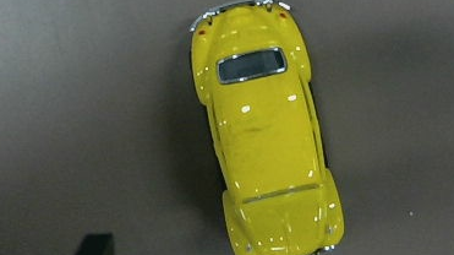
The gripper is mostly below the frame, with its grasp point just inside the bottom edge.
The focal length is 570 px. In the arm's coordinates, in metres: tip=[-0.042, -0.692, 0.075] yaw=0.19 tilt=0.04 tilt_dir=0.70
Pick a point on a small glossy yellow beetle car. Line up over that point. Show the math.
Small glossy yellow beetle car: at (250, 55)
Spot straight below the gripper: (266, 183)
Offset right in the image ≈ -0.005 m
Offset up in the image ≈ 0.049 m
Image right, in the arm's axes = (cos(yaw), sin(yaw)) = (cos(0.19), sin(0.19)) = (0.982, 0.189)
Image up, in the arm's axes = (-sin(yaw), cos(yaw)) = (-0.189, 0.982)
Move = offset right × image right + offset up × image up = -0.005 × (0.982, 0.189) + 0.049 × (-0.189, 0.982) = (-0.014, 0.047) m
Goal = tip + move = (-0.042, -0.692) + (-0.014, 0.047) = (-0.056, -0.645) m
Length of the move = √((-0.014)² + 0.047²) = 0.049 m
Lined up before the move (within 0.02 m)? 0.049 ≥ 0.02, so no
